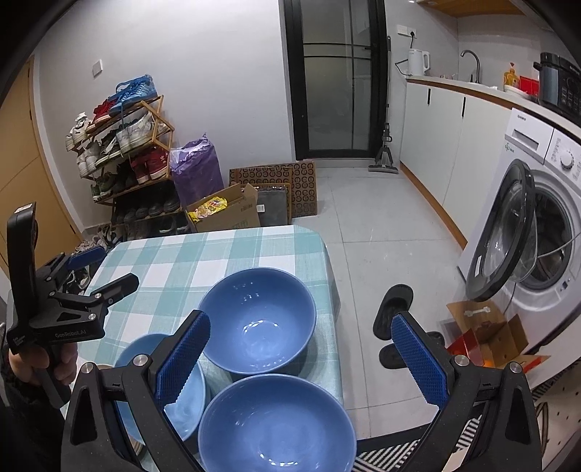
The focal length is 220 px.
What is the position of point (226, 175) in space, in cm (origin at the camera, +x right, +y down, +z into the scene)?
(-44.6, -45.4, 122.2)

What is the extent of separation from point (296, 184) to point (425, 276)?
83.5 cm

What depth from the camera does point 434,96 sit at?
98.6cm

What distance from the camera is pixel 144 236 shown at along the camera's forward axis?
1.241m

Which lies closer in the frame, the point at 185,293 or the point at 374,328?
the point at 185,293

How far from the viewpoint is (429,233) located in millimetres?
1173

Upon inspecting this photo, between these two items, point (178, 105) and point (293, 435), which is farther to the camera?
point (178, 105)

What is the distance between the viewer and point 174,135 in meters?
0.998

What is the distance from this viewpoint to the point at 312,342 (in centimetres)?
33.5

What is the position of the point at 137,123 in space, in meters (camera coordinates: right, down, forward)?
(-0.768, -0.602, 0.702)

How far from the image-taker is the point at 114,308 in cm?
38.6

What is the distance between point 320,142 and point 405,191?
813 millimetres

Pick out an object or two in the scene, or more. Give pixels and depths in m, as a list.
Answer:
- desk (182, 254): 0.508 m

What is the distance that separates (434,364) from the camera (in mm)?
65

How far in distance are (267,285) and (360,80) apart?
1.786 metres

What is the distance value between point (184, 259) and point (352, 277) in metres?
0.724

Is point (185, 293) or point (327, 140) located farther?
point (327, 140)

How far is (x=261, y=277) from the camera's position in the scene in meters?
0.347
